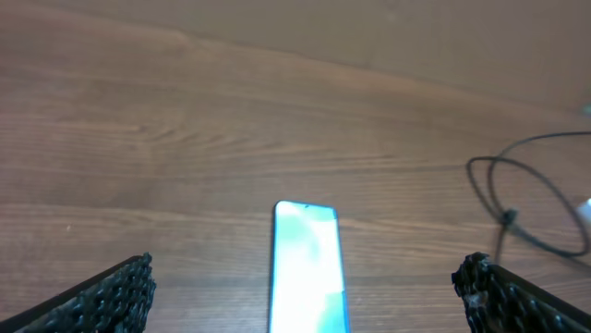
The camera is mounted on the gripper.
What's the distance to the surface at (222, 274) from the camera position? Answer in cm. Around 28.9 centimetres.
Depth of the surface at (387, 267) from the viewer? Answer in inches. The depth is 13.6 inches.
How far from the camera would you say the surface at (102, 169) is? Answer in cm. Around 32.3 centimetres.
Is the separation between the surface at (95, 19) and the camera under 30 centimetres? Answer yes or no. No.
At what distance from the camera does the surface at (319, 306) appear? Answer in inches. Depth: 11.4 inches.
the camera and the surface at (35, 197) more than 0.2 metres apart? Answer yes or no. Yes.
